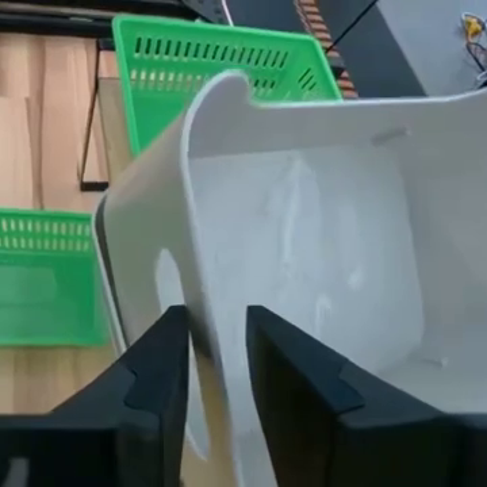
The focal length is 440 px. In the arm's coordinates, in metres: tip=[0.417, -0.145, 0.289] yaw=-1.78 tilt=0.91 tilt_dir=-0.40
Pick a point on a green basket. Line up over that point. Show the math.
Green basket: pixel (173, 52)
Where the gripper would land: (105, 446)
Error right in the image ≈ 0.008 m
Error up in the image ≈ 0.245 m
Image right, in the arm's axes = (cos(yaw), sin(yaw)) = (cos(-1.78), sin(-1.78)) = (-0.208, -0.978)
Image up, in the arm's axes = (-sin(yaw), cos(yaw)) = (0.978, -0.208)
Move = error right × image right + error up × image up = 0.008 × (-0.208, -0.978) + 0.245 × (0.978, -0.208) = (0.238, -0.059) m
Goal = tip + move = (0.417, -0.145) + (0.238, -0.059) = (0.655, -0.204) m
Length of the move = √(0.238² + (-0.059)²) = 0.245 m
Lined up before the move (within 0.02 m)? 0.245 ≥ 0.02, so no
